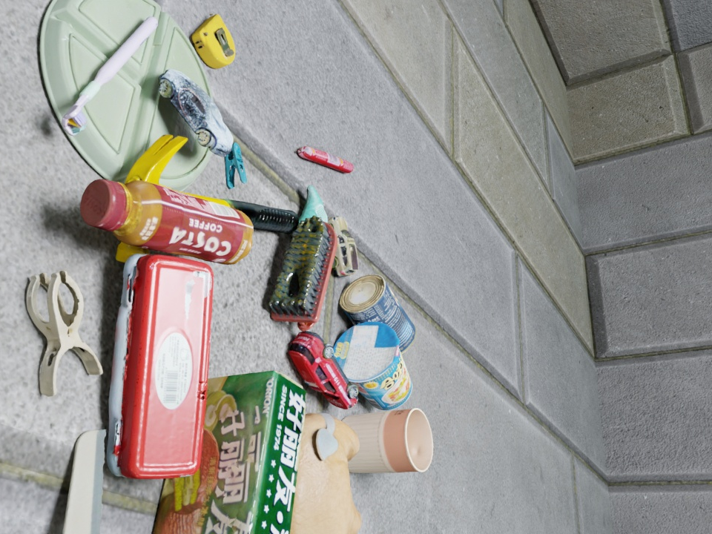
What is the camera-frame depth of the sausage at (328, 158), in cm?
102.3
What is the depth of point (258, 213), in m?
0.74
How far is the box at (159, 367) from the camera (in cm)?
62.7
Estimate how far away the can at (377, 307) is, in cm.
100.6
